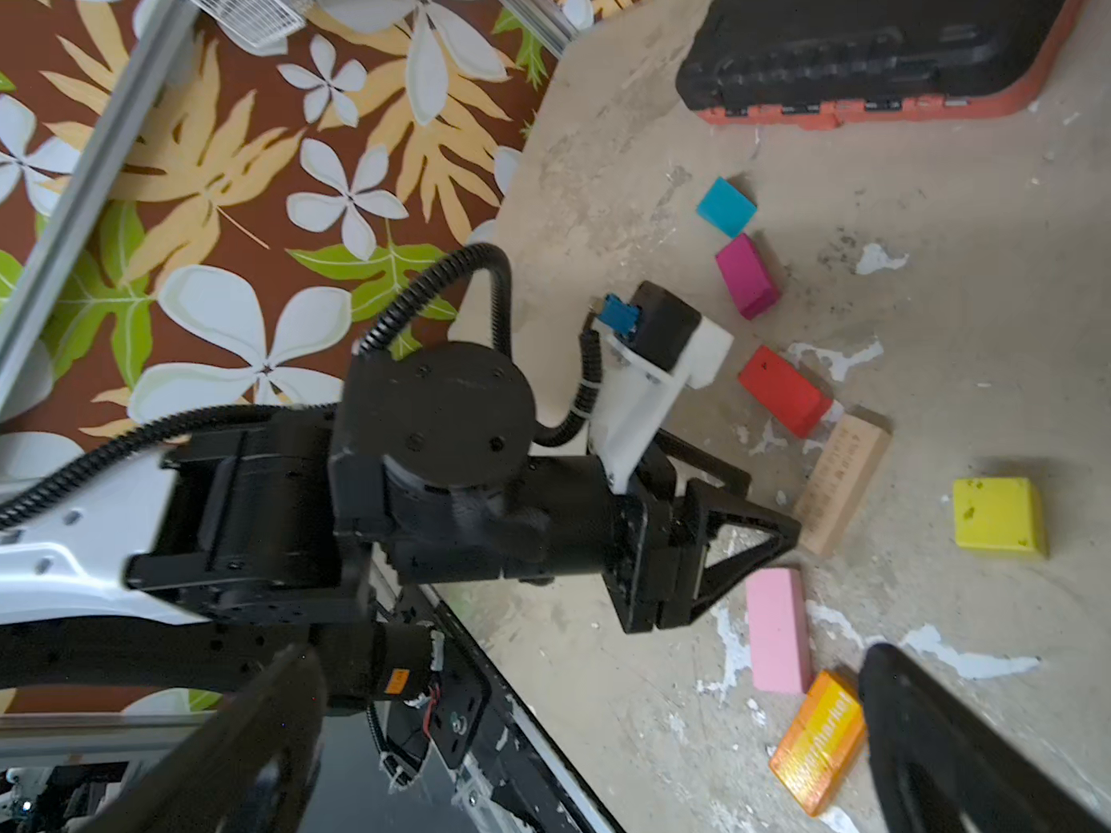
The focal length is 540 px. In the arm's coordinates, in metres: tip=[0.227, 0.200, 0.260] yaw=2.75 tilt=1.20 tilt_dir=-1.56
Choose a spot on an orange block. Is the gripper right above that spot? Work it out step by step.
Orange block: at (810, 763)
Going straight down, the gripper lands at: (971, 708)
Gap right in the image ≈ -0.076 m
Gap up in the image ≈ -0.021 m
Image right, in the arm's axes = (cos(yaw), sin(yaw)) = (cos(2.75), sin(2.75)) = (-0.924, 0.382)
Image up, in the arm's axes = (-sin(yaw), cos(yaw)) = (-0.382, -0.924)
Move = gap right * image right + gap up * image up = -0.076 * (-0.924, 0.382) + (-0.021) * (-0.382, -0.924) = (0.078, -0.010) m
Goal = tip + move = (0.227, 0.200) + (0.078, -0.010) = (0.305, 0.190) m
Length of the move = sqrt(0.078^2 + (-0.010)^2) = 0.079 m
Lined up (within 0.02 m)? 0.079 >= 0.02, so no
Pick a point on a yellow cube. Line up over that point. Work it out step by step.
Yellow cube: at (997, 506)
Going straight down, the gripper lands at: (971, 708)
Gap right in the image ≈ 0.041 m
Gap up in the image ≈ 0.070 m
Image right, in the arm's axes = (cos(yaw), sin(yaw)) = (cos(2.75), sin(2.75)) = (-0.924, 0.382)
Image up, in the arm's axes = (-sin(yaw), cos(yaw)) = (-0.382, -0.924)
Move = gap right * image right + gap up * image up = 0.041 * (-0.924, 0.382) + 0.070 * (-0.382, -0.924) = (-0.065, -0.049) m
Goal = tip + move = (0.227, 0.200) + (-0.065, -0.049) = (0.162, 0.151) m
Length of the move = sqrt((-0.065)^2 + (-0.049)^2) = 0.081 m
Lined up to begin with (within 0.02 m)? 0.081 >= 0.02, so no
